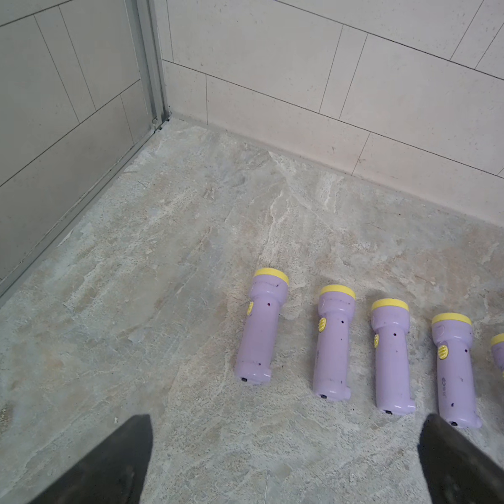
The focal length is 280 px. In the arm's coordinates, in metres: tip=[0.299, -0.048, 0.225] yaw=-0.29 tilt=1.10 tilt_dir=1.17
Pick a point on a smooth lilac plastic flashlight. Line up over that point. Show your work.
Smooth lilac plastic flashlight: pixel (269, 284)
Where the gripper would land: (238, 461)
Offset right in the picture ~ 0.017 m
Offset up in the picture ~ 0.159 m
Picture right, in the arm's axes = (cos(yaw), sin(yaw)) = (cos(-0.29), sin(-0.29)) = (0.958, -0.286)
Picture up, in the arm's axes = (-sin(yaw), cos(yaw)) = (0.286, 0.958)
Move = offset right * picture right + offset up * picture up = 0.017 * (0.958, -0.286) + 0.159 * (0.286, 0.958) = (0.062, 0.147) m
Target = tip + move = (0.299, -0.048) + (0.062, 0.147) = (0.361, 0.099) m
Length of the move = sqrt(0.062**2 + 0.147**2) = 0.160 m
Lined up before moving (within 0.02 m)? 0.160 >= 0.02, so no
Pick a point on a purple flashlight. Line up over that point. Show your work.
Purple flashlight: pixel (389, 310)
Where the gripper would land: (238, 461)
Offset right in the picture ~ 0.165 m
Offset up in the picture ~ 0.141 m
Picture right, in the arm's axes = (cos(yaw), sin(yaw)) = (cos(-0.29), sin(-0.29)) = (0.958, -0.286)
Picture up, in the arm's axes = (-sin(yaw), cos(yaw)) = (0.286, 0.958)
Move = offset right * picture right + offset up * picture up = 0.165 * (0.958, -0.286) + 0.141 * (0.286, 0.958) = (0.198, 0.088) m
Target = tip + move = (0.299, -0.048) + (0.198, 0.088) = (0.497, 0.040) m
Length of the move = sqrt(0.198**2 + 0.088**2) = 0.217 m
Lined up before moving (within 0.02 m)? 0.217 >= 0.02, so no
